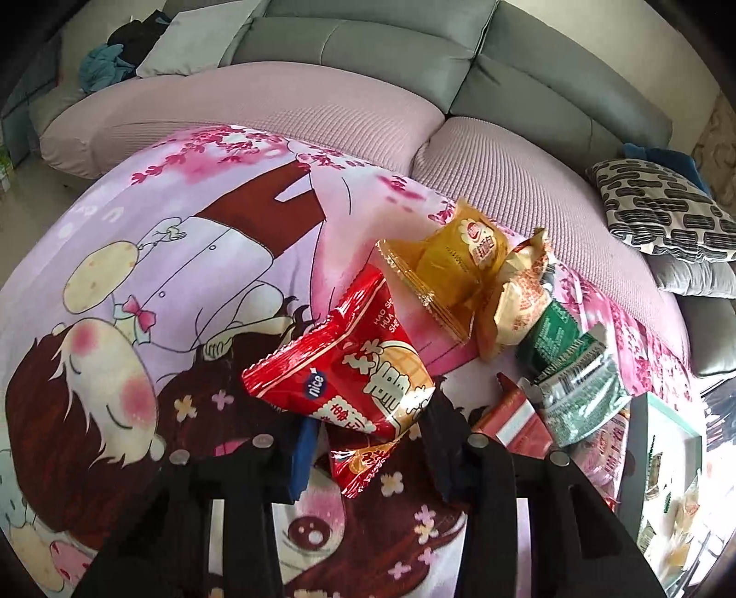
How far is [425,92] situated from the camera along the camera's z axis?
1.987 ft

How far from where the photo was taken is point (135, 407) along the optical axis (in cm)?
10.4

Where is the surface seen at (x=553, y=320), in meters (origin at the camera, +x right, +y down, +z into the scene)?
(0.139, 0.003, 0.177)

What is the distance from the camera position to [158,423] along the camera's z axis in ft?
0.35

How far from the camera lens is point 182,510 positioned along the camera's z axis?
44mm

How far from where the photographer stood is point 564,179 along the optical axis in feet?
1.39

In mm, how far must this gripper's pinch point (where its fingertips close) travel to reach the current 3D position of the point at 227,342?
75

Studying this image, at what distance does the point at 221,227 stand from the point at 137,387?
11.5cm

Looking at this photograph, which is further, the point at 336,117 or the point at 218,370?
the point at 336,117

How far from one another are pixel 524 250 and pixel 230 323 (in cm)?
19.7

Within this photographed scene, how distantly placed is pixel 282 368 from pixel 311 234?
0.12 metres

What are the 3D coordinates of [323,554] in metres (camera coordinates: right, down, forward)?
(-0.020, 0.111, 0.096)

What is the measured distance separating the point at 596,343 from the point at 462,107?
801 millimetres

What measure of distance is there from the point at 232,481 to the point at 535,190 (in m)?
0.47

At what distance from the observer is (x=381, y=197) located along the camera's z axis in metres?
0.23

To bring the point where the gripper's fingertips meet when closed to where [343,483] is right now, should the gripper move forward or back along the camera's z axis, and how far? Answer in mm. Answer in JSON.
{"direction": "back", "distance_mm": 25}

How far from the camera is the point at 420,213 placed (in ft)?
0.77

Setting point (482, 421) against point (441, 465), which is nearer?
point (441, 465)

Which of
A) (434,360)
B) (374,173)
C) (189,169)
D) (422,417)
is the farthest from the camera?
(374,173)

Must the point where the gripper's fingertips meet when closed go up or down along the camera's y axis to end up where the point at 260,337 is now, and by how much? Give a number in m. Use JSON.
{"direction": "up", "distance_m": 0.024}

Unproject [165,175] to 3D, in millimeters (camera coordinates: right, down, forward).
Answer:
(-186, -130, 187)

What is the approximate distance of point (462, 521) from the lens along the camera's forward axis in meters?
0.12

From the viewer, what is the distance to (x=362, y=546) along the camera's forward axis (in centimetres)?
10.2

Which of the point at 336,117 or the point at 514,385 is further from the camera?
the point at 336,117

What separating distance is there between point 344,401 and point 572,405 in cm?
13.7

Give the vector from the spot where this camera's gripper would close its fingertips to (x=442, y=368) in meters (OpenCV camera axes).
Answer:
(0.045, -0.004, 0.031)

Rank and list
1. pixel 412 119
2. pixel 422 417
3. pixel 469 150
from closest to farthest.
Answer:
pixel 422 417
pixel 469 150
pixel 412 119
